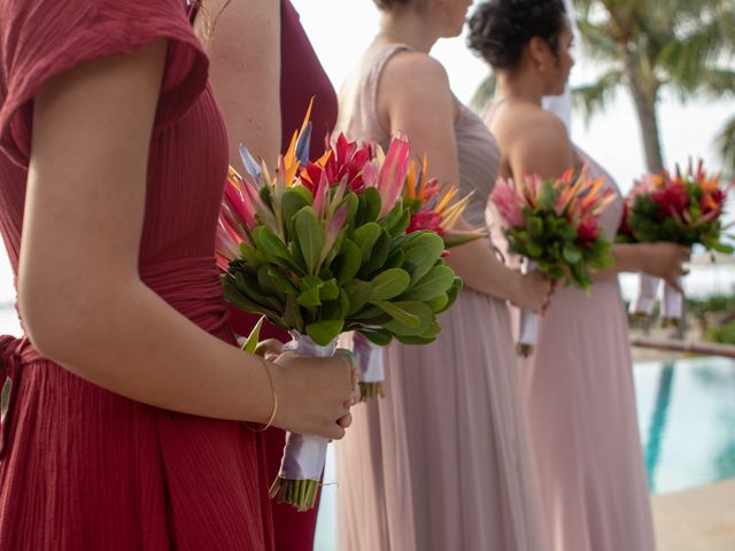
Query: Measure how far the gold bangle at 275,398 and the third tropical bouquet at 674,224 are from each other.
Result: approx. 197cm
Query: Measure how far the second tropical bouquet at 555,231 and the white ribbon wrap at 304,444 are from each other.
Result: approx. 128cm
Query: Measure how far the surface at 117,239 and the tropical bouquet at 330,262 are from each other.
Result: approx. 23cm
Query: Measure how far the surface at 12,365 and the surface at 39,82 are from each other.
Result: approx. 33cm
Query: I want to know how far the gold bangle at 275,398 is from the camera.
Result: approx. 125cm
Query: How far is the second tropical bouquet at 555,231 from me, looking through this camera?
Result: approx. 251cm
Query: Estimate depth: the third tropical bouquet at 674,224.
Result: approx. 302cm
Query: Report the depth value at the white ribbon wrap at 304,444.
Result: approx. 133cm
